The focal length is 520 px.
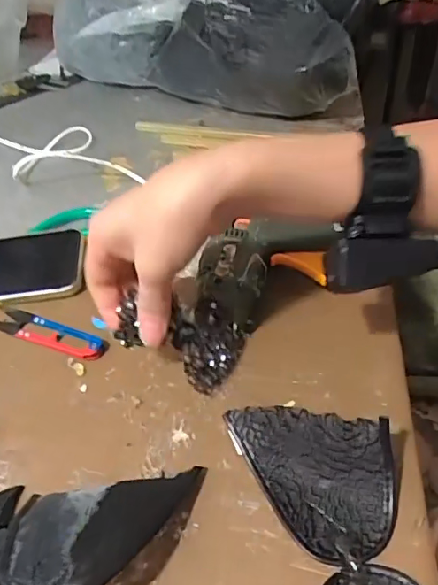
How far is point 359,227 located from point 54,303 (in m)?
0.276

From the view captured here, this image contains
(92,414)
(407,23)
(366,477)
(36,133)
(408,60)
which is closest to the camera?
(366,477)

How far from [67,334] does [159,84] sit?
488 mm

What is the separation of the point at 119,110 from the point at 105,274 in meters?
0.499

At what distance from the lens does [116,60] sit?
779 millimetres

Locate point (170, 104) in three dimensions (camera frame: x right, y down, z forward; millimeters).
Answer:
(-72, -277, 783)

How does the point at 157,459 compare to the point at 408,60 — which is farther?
the point at 408,60

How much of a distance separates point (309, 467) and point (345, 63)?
49.8 centimetres

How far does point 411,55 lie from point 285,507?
3.274ft

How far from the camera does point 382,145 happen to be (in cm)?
30.2

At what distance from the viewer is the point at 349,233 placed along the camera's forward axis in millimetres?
329

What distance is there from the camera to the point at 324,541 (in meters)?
0.293

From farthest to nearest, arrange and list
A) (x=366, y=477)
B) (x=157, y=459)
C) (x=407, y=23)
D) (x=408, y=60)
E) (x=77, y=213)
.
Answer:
(x=408, y=60) → (x=407, y=23) → (x=77, y=213) → (x=157, y=459) → (x=366, y=477)

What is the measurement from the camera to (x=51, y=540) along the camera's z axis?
0.278 meters

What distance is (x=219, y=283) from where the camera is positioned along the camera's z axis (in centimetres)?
40.8

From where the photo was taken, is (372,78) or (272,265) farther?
(372,78)

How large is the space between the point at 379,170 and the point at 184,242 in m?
0.121

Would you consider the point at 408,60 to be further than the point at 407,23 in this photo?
Yes

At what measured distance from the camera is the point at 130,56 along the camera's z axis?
0.765 meters

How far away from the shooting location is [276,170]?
30.9 cm

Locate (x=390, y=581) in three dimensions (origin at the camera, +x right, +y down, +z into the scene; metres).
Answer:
(0.094, 0.159, 0.273)

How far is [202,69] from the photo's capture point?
716 millimetres

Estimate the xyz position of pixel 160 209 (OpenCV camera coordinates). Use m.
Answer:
(-0.034, -0.048, 0.305)
